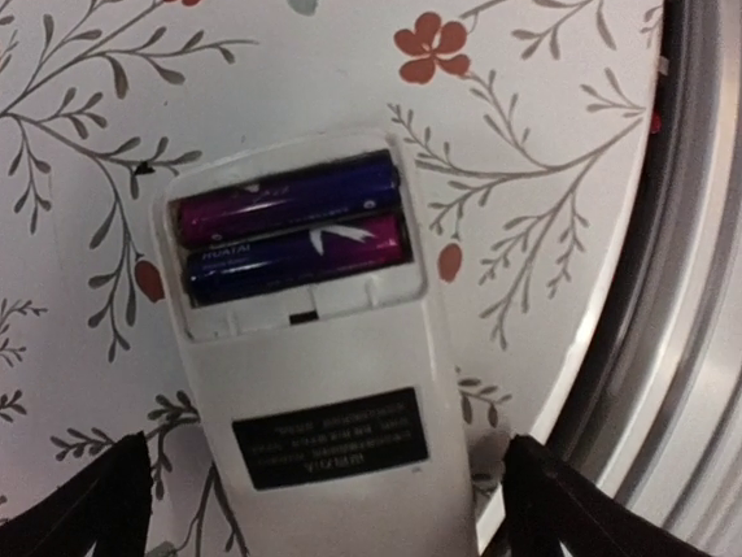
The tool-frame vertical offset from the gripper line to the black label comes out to 2 centimeters up.
